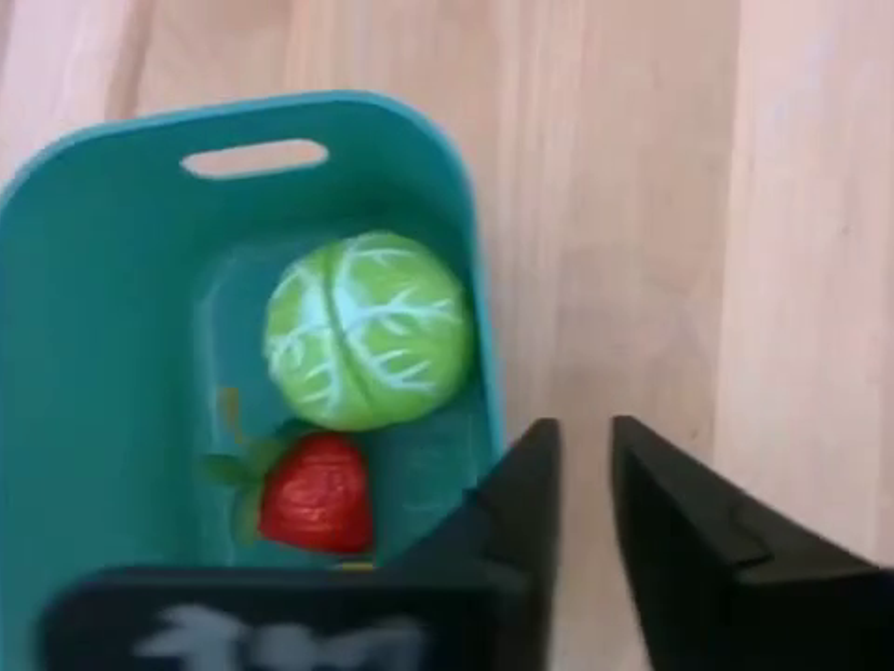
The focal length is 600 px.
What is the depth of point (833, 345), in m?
0.17
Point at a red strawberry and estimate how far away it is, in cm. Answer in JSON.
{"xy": [317, 515], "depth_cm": 15.2}
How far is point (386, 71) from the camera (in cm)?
18.9
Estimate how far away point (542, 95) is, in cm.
18.6
